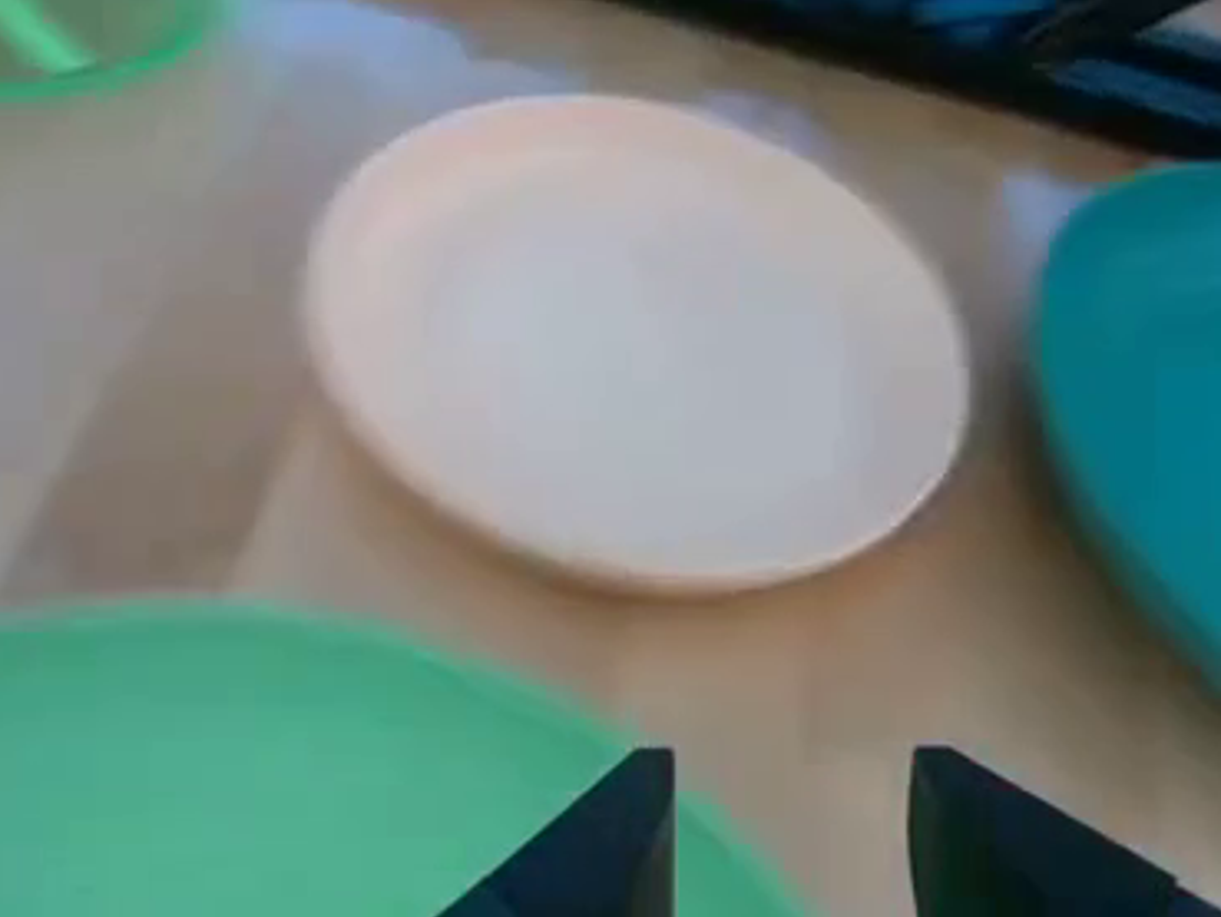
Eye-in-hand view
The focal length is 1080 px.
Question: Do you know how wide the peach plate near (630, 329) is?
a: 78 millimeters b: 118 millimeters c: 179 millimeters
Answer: c

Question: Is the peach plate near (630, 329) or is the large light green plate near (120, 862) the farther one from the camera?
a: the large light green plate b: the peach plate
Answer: b

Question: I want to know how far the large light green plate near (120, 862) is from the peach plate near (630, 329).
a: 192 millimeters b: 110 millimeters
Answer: a

